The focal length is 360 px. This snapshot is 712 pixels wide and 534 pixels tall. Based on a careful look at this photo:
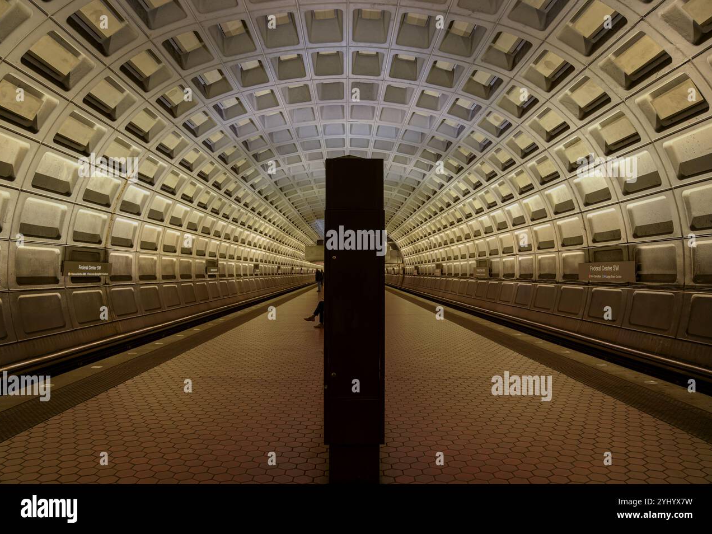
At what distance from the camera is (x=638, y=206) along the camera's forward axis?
8544 millimetres

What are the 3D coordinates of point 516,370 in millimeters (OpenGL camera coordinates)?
(3090, -1983, -6995)

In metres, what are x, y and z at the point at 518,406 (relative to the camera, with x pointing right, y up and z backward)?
(2.27, -1.94, -5.07)

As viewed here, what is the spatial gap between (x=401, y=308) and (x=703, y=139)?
14169 millimetres

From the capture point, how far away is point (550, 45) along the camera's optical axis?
781cm

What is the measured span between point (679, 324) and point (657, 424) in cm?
383

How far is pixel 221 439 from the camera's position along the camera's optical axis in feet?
13.1

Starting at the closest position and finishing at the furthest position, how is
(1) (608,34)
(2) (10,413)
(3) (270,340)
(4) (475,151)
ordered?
(2) (10,413), (1) (608,34), (3) (270,340), (4) (475,151)

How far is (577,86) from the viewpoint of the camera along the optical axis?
886 cm

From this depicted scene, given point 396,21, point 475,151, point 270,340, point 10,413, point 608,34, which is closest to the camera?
point 10,413

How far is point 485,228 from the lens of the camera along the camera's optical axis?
17.9 metres

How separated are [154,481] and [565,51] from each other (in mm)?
10083

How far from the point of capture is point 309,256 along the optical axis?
3135 centimetres

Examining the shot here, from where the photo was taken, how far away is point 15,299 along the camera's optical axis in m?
7.08

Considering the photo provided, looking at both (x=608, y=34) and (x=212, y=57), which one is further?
(x=212, y=57)

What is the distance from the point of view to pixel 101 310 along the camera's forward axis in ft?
30.9

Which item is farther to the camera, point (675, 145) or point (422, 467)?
point (675, 145)

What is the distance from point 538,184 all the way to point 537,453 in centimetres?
1063

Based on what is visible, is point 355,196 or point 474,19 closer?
point 355,196

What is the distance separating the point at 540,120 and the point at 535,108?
87 cm

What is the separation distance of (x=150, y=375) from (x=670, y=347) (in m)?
9.99

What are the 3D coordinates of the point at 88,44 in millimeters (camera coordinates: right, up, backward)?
(-5082, 4231, -6942)

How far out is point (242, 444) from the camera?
12.7 ft
